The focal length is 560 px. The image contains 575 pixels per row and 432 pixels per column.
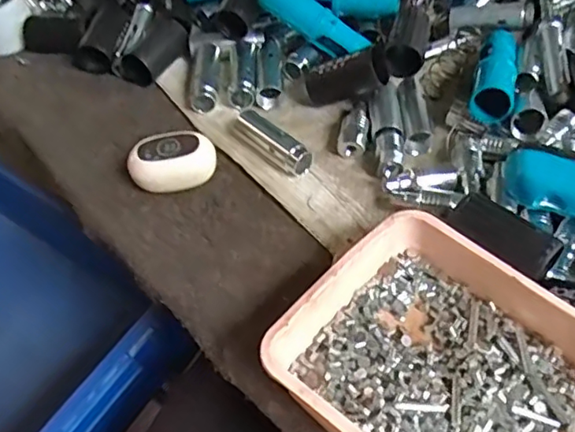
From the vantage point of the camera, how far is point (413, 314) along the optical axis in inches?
13.92

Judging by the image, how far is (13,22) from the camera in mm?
576

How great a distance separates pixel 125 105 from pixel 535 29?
38.2cm

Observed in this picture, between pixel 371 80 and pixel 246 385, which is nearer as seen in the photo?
pixel 246 385

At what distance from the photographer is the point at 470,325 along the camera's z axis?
0.340m

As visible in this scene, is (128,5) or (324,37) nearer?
(324,37)

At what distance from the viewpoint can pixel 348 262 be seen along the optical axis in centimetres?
33.7

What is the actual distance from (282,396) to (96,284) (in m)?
0.606

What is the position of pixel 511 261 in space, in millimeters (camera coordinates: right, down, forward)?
(134, 27, 335)

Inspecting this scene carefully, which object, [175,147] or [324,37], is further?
[324,37]

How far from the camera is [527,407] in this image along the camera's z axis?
30.8cm

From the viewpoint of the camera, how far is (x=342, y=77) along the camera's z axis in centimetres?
47.4

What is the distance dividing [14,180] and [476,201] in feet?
2.170

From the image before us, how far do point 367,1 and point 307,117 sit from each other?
0.144 metres

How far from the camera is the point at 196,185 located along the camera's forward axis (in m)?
0.440

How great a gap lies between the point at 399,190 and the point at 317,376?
153 millimetres

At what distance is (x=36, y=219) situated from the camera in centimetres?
83.2

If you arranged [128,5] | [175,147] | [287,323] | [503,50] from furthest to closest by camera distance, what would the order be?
[128,5], [503,50], [175,147], [287,323]

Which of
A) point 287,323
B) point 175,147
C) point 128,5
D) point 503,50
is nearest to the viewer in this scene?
point 287,323

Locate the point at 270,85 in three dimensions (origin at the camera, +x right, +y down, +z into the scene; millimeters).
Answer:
(-15, -114, 489)

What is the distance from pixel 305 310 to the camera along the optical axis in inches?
12.63

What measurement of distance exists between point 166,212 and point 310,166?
0.387 feet

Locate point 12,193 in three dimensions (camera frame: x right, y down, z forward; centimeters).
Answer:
(-39.3, -3.2, 80.2)
